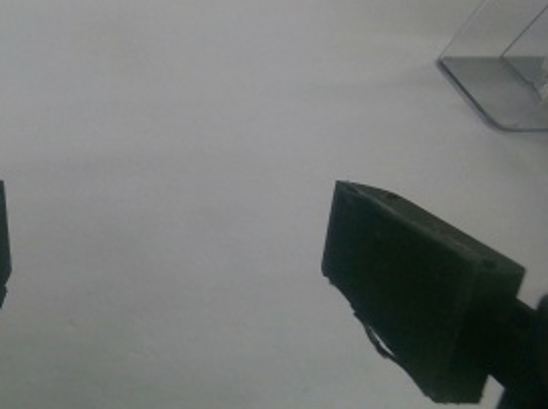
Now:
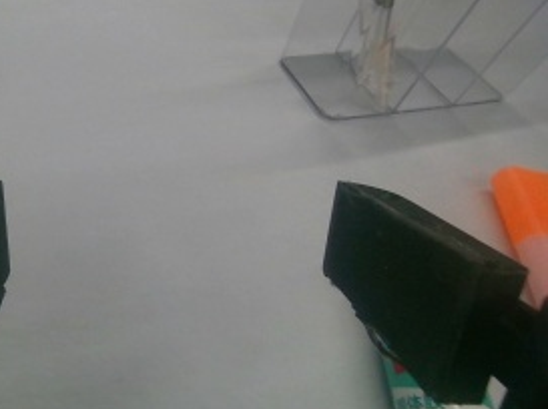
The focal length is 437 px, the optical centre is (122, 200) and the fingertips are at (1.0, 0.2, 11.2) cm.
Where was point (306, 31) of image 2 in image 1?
[473, 31]
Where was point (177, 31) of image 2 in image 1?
[319, 20]
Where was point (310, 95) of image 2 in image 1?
[477, 101]
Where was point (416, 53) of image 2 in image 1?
out of view
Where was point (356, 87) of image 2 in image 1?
[535, 98]
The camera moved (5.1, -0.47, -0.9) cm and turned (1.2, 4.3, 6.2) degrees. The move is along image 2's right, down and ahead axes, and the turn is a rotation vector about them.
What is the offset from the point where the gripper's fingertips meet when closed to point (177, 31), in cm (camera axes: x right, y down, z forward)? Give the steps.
Match in image 1: (319, 20)
Lens distortion: small
Without the rotation = (319, 20) rotated by (-1.2, -4.3, -6.2) degrees = (260, 18)
Disparity in x = 260 - 177 = 83 px
Pixels from centre = 260 - 122 = 138 px
Depth = (focal length × move right - pixels from centre × move ahead) / disparity = (437 × 5.1 - 138 × (-0.9)) / 83 = (2228.7 - (-124.2)) / 83 = 2352.9 / 83 = 28.3 cm
Right of the camera ≈ 3.6 cm
Down from the camera ≈ -11.1 cm
Offset = (right, down, depth) - fingertips = (3.6, -11.1, 28.3) - (1.0, 0.2, 11.2) = (2.6, -11.3, 17.1) cm
Between the fingers? no
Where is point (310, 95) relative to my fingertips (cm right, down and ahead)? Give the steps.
Match in image 1: (477, 101)
Lens distortion: small
Without the rotation = (477, 101) rotated by (-1.2, -4.3, -6.2) degrees = (413, 82)
Disparity in x = 413 - 310 = 103 px
Pixels from centre = 413 - 122 = 291 px
Depth = (focal length × move right - pixels from centre × move ahead) / disparity = (437 × 5.1 - 291 × (-0.9)) / 103 = (2228.7 - (-261.9)) / 103 = 2490.6 / 103 = 24.2 cm
Right of the camera = (x - centre x) × depth / focal length = (310 - 122) × 24.2 / 437 = 10.4 cm
Down from the camera = (y - centre y) × depth / focal length = (95 - 200) × 24.2 / 437 = -5.8 cm
Offset = (right, down, depth) - fingertips = (10.4, -5.8, 24.2) - (1.0, 0.2, 11.2) = (9.4, -6.0, 13.0) cm
Between the fingers? no
